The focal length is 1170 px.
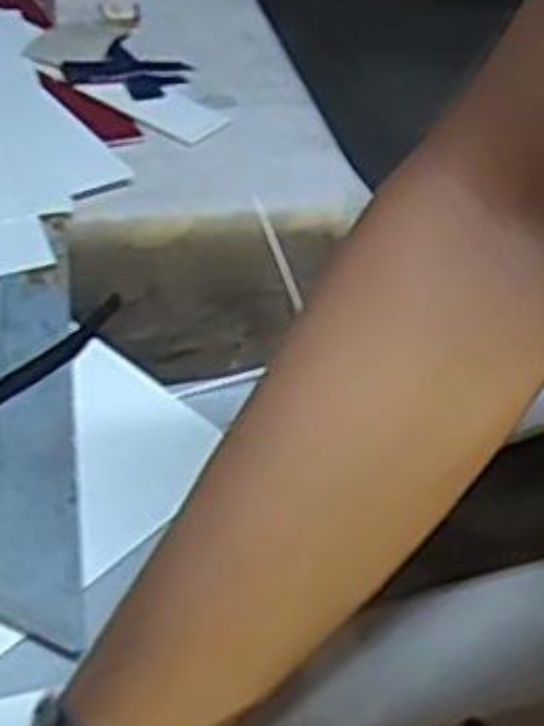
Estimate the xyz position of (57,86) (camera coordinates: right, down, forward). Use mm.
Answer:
(-151, -193, 804)

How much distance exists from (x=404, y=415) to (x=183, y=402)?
249mm

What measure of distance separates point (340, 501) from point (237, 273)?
408 millimetres

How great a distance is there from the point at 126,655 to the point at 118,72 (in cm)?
55.0

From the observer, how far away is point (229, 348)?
783 mm

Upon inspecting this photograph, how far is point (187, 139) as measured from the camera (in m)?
0.79

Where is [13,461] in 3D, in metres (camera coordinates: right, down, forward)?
(-0.119, 0.045, 0.552)

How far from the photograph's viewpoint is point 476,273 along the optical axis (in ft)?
1.15

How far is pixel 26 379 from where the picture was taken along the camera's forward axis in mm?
581

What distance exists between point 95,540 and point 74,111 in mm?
374

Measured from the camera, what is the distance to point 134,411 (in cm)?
58.6

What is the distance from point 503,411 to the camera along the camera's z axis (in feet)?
1.22

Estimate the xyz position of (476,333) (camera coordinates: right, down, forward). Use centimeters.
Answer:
(6.2, -0.9, 35.8)

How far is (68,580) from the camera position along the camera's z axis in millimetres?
509

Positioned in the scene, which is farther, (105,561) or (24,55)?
(24,55)

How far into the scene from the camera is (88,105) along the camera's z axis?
79.7 cm

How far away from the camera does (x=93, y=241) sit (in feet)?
2.27

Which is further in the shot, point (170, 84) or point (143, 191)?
point (170, 84)

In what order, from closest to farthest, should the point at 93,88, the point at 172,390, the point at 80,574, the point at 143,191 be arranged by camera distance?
the point at 80,574 → the point at 172,390 → the point at 143,191 → the point at 93,88

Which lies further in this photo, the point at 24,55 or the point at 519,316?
the point at 24,55

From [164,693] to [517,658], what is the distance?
0.20 m

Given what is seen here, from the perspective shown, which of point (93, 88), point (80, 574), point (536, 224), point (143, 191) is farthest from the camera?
point (93, 88)

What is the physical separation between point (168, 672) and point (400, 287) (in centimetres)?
13.1
